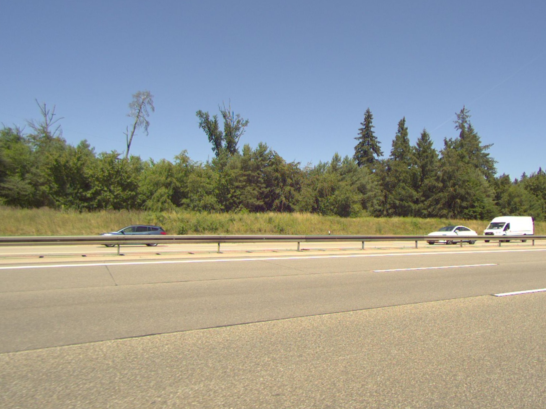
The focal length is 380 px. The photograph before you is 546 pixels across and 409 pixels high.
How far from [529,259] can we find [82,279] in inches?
607

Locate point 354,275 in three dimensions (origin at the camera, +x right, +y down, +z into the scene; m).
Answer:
(2.11, 1.74, 9.59)

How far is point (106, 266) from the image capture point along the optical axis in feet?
33.9

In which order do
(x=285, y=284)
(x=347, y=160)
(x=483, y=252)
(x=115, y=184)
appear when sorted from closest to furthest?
(x=285, y=284)
(x=483, y=252)
(x=115, y=184)
(x=347, y=160)

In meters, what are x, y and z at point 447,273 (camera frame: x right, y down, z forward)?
(4.87, 1.84, 10.39)

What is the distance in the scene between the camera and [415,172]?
260 ft

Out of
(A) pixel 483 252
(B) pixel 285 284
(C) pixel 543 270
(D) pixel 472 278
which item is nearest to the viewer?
(B) pixel 285 284

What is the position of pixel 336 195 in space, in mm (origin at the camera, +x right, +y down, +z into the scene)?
(10858, -1383, 64598)

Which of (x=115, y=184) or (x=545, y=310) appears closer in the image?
(x=545, y=310)

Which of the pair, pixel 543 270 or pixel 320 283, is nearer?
pixel 320 283

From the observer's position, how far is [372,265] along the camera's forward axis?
11871 mm

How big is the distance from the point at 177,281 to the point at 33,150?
5310 cm

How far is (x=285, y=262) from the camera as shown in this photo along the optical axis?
39.3 feet

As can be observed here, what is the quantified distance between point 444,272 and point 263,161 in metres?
54.2

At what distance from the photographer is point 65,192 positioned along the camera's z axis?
1732 inches

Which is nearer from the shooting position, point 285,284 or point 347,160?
point 285,284

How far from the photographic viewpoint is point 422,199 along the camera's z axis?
77.8 metres

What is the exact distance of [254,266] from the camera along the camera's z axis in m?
10.9

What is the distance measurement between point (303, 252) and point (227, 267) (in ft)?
17.9

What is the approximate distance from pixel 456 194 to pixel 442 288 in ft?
254

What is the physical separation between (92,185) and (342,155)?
46.1m

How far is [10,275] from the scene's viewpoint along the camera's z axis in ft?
28.7

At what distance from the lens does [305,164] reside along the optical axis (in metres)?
65.3
